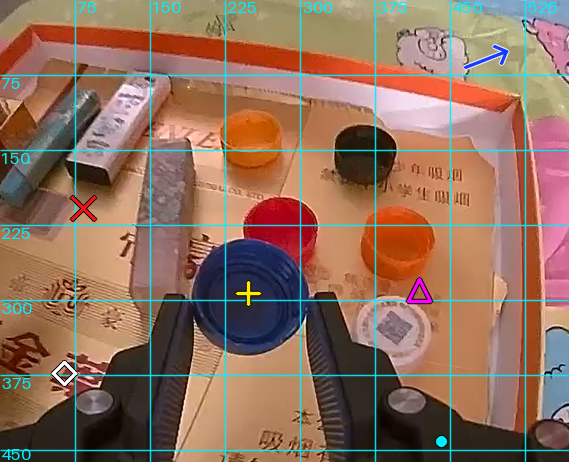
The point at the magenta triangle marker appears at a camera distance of 0.20 m.
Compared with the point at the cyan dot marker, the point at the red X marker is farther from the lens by 0.15 m.
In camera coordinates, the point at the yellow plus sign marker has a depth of 0.13 m.
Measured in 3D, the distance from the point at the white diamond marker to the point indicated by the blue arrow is 0.33 m.
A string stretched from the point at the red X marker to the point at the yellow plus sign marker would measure 0.13 m.
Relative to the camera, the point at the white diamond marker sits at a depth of 0.17 m.
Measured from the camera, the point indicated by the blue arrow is 0.31 m away.
